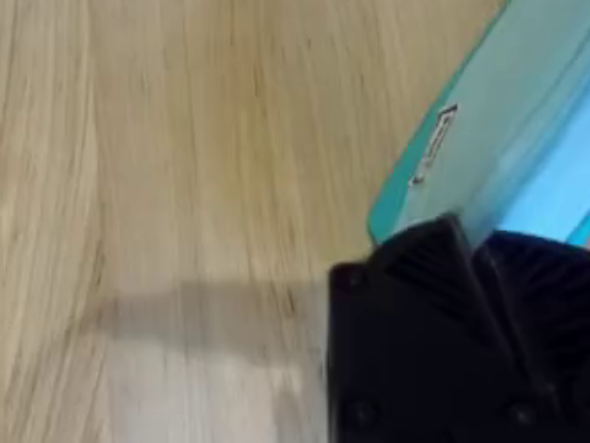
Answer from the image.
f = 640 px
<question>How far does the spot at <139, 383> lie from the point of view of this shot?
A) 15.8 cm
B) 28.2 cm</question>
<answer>B) 28.2 cm</answer>
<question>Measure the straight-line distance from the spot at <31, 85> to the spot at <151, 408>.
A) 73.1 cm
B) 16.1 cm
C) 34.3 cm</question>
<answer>B) 16.1 cm</answer>
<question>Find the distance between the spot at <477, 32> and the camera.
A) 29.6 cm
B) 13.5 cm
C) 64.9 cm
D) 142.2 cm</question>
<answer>A) 29.6 cm</answer>
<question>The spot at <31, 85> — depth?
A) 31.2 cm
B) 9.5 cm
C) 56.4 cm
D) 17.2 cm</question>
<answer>A) 31.2 cm</answer>
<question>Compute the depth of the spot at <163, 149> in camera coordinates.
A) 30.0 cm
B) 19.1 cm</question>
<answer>A) 30.0 cm</answer>
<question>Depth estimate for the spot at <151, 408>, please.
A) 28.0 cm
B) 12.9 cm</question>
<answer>A) 28.0 cm</answer>
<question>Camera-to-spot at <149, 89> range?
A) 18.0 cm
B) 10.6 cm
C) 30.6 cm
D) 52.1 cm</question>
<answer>C) 30.6 cm</answer>
